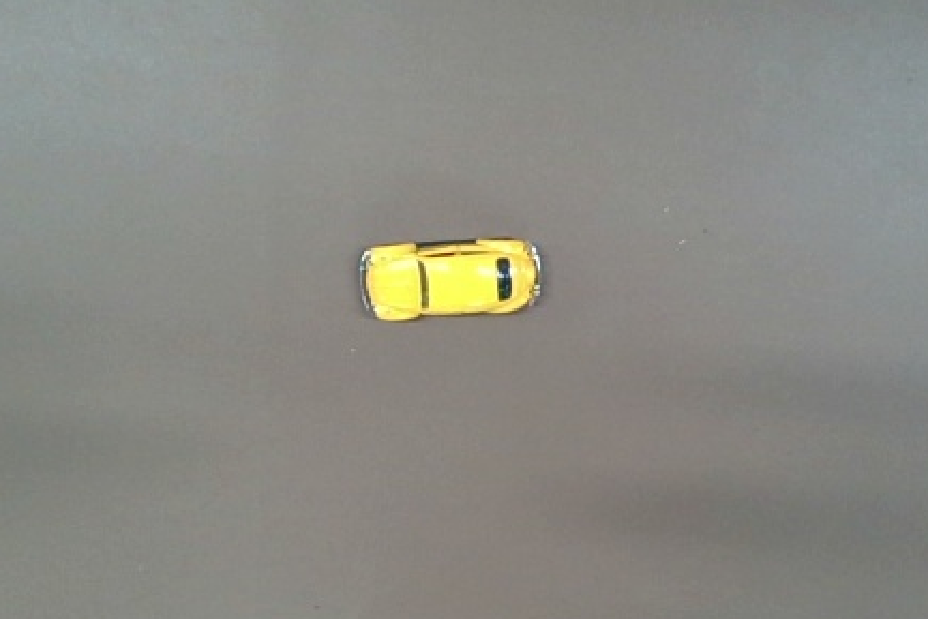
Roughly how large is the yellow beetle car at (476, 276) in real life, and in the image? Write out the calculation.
Actual span: about 11.3 cm
Edges: (360, 285), (541, 272)
Span in the image = sqrt((541 - 360)^2 + (285 - 272)^2) = 181 px
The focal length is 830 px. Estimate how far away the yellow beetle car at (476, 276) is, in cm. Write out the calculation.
Depth = focal length * actual span / span in the image = 830 * 11.3 / 181 = 51.8 cm
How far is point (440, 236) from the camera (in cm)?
52.7
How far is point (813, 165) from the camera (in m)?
0.515
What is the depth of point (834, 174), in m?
0.516
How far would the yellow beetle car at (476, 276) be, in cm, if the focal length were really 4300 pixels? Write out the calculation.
Depth = focal length * actual span / span in the image = 4300 * 11.3 / 181 = 268.5 cm
